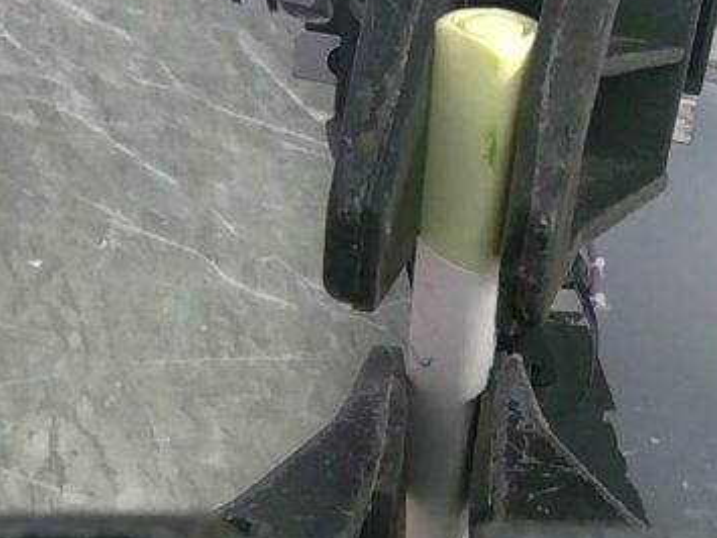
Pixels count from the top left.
Prompt: Depth estimate for the white-barrelled pen at (447, 340), please.
[A] 19.4 cm
[B] 11.8 cm
Response: B

Prompt: If I'm looking through this camera, how far away is the pale yellow-green pen cap at (475, 138)?
[A] 21.9 cm
[B] 5.3 cm
[C] 2.6 cm
[D] 10.8 cm
Response: D

Prompt: does the surface at (526, 94) exceed 7.5 cm in distance from the camera
[A] No
[B] Yes
Response: B

Prompt: Please report how much more distance separates the camera from the surface at (251, 423) than from the surface at (435, 253).
[A] 33.7 cm
[B] 4.2 cm
[C] 8.4 cm
[D] 16.9 cm
Response: A

Prompt: How much distance separates the camera from the surface at (368, 324)?
[A] 25.5 cm
[B] 6.2 cm
[C] 51.9 cm
[D] 12.6 cm
Response: C

Prompt: the surface at (59, 33) vs the surface at (21, 476), which is further away
[A] the surface at (59, 33)
[B] the surface at (21, 476)
Response: A

Prompt: The surface at (251, 423) from the white-barrelled pen at (447, 340), distance?
[A] 55.1 cm
[B] 34.8 cm
Response: B

Prompt: Compute the norm of the vector from the pale yellow-green pen cap at (475, 138) to the surface at (368, 324).
[A] 78.6 cm
[B] 41.4 cm
Response: B

